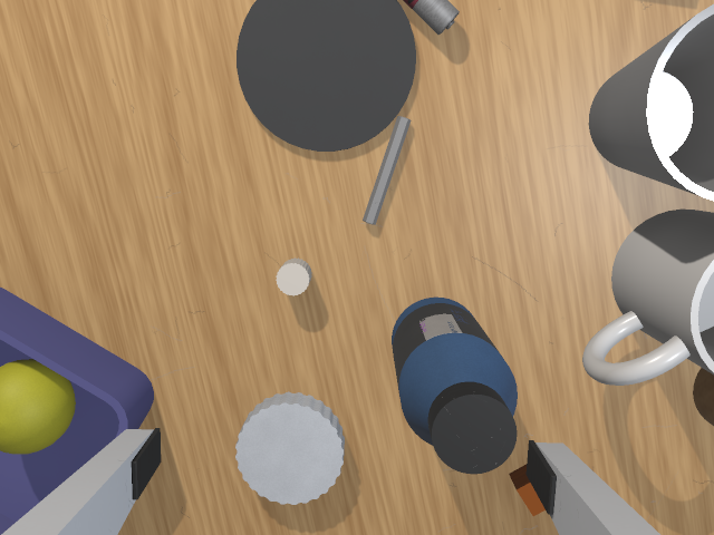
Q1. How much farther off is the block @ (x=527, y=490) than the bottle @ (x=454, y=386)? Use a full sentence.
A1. The front-to-back separation from the bottle @ (x=454, y=386) back to the block @ (x=527, y=490) is 105 mm.

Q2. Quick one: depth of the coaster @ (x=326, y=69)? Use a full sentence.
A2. Along the camera's viewing axis, the coaster @ (x=326, y=69) is 322 mm out.

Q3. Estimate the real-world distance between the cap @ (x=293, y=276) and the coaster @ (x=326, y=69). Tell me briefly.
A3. Straight-line distance, the cap @ (x=293, y=276) to the coaster @ (x=326, y=69): 106 mm.

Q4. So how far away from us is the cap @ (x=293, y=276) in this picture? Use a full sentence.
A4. The distance from the camera to the cap @ (x=293, y=276) comes out to 327 mm.

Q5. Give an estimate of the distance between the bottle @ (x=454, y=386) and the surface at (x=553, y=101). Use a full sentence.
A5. Going straight from the bottle @ (x=454, y=386) to the surface at (x=553, y=101) covers 168 mm.

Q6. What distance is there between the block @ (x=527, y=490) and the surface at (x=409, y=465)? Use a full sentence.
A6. The direct distance between the block @ (x=527, y=490) and the surface at (x=409, y=465) works out to 63 mm.

